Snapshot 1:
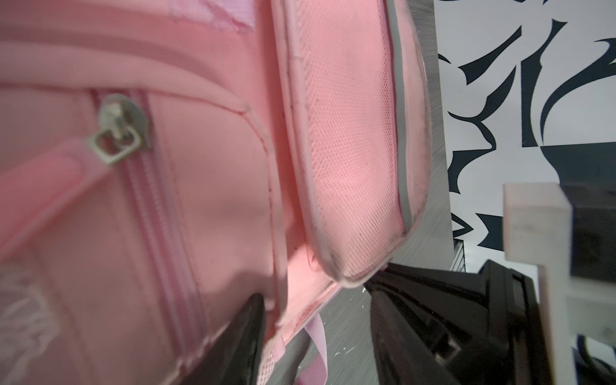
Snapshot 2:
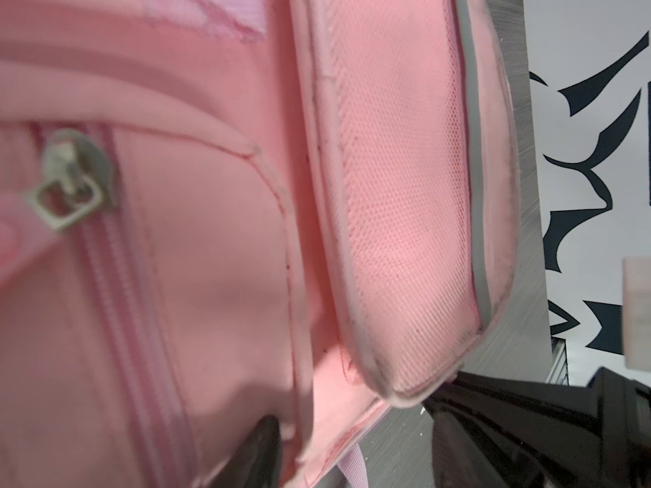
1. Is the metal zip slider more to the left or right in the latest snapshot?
left
